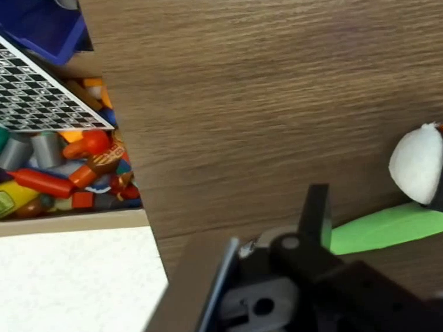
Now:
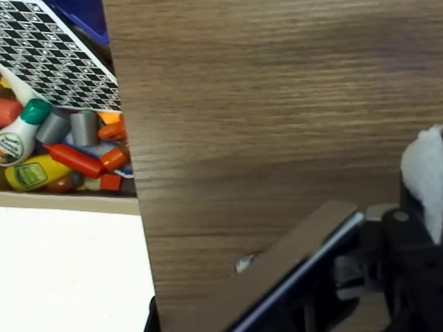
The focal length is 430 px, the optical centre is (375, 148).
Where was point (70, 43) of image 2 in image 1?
[24, 66]
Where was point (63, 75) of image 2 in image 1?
[19, 100]
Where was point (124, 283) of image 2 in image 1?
[109, 296]
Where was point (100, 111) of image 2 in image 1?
[61, 130]
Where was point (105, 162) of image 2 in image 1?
[75, 181]
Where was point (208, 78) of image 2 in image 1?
[194, 96]
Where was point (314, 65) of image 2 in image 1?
[285, 75]
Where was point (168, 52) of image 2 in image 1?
[156, 78]
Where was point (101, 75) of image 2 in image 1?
[59, 95]
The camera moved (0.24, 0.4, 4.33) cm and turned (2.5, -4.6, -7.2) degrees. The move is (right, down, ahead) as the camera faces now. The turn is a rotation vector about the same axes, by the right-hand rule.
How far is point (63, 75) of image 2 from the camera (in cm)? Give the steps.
Match in image 1: (19, 100)
Lens distortion: small
With the camera's turn undone = (19, 100) rotated by (-2.5, 4.6, 7.2) degrees = (82, 82)
Parallax in x = 82 - 63 = 19 px
Pixels from centre = 82 - 375 = -293 px
Depth = (focal length * move right - pixels from centre * move ahead) / parallax = (430 * 0.24 - (-293) * 4.33) / 19 = (103.2 - (-1268.69)) / 19 = 1371.89 / 19 = 72.2 cm
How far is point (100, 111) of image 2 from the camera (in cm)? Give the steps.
Match in image 1: (61, 130)
Lens distortion: small
With the camera's turn undone = (61, 130) rotated by (-2.5, 4.6, 7.2) degrees = (115, 114)
Parallax in x = 115 - 100 = 15 px
Pixels from centre = 115 - 375 = -260 px
Depth = (focal length * move right - pixels from centre * move ahead) / parallax = (430 * 0.24 - (-260) * 4.33) / 15 = (103.2 - (-1125.8)) / 15 = 1229 / 15 = 81.9 cm
